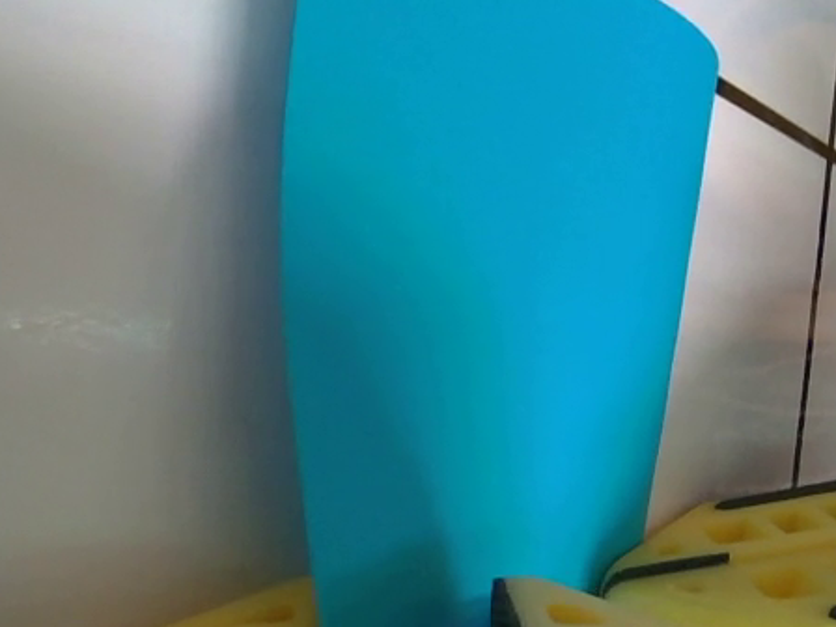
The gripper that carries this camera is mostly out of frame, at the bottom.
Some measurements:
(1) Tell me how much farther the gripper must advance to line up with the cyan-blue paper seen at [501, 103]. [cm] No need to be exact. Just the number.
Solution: 4
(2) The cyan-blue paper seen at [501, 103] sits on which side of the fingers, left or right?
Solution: right
